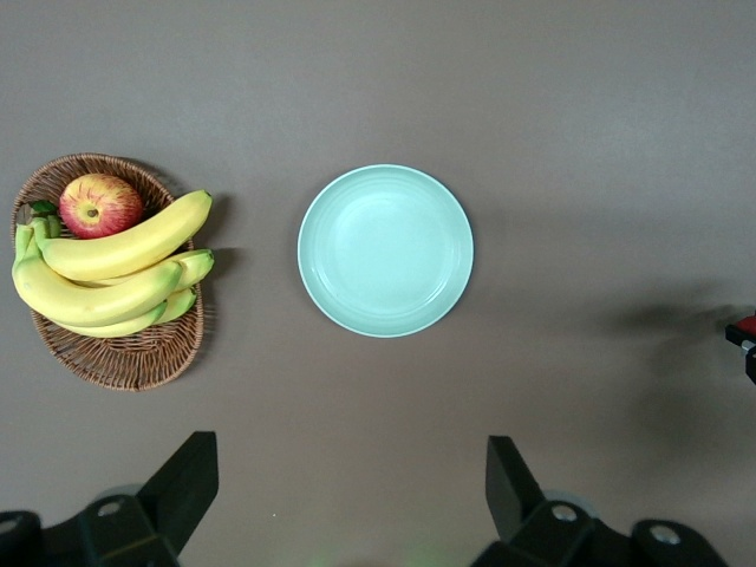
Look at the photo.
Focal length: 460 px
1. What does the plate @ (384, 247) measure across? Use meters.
Approx. 0.200 meters.
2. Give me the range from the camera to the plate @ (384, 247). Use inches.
Approx. 21.3 inches.
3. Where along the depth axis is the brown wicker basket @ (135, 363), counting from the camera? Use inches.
Approx. 22.5 inches.
